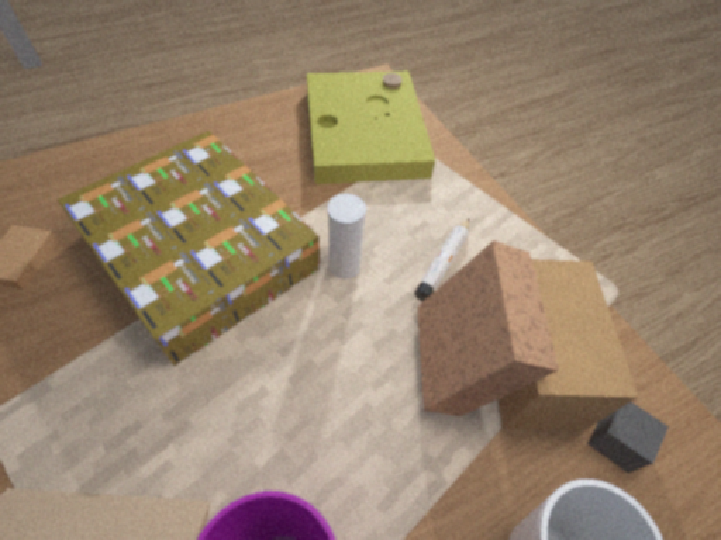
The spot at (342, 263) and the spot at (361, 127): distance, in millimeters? 194
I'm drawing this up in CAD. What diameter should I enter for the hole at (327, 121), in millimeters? 25
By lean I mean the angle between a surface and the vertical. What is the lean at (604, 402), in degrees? 1
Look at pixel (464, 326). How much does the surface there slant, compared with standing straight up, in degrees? 22
